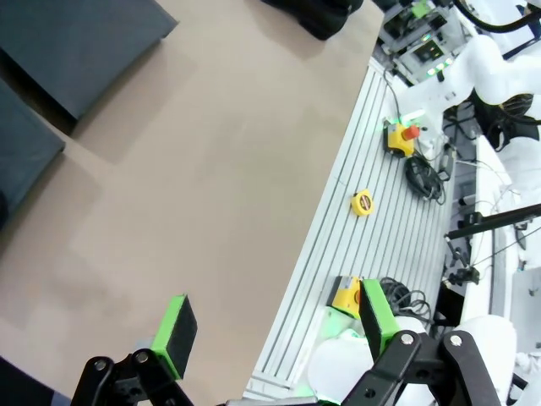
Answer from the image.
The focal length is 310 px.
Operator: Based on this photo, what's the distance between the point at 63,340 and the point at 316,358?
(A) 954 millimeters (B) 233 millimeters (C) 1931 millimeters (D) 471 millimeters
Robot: (D)
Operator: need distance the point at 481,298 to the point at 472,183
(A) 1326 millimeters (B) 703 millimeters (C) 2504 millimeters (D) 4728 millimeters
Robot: (B)
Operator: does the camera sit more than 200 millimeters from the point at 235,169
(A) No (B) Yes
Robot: (B)
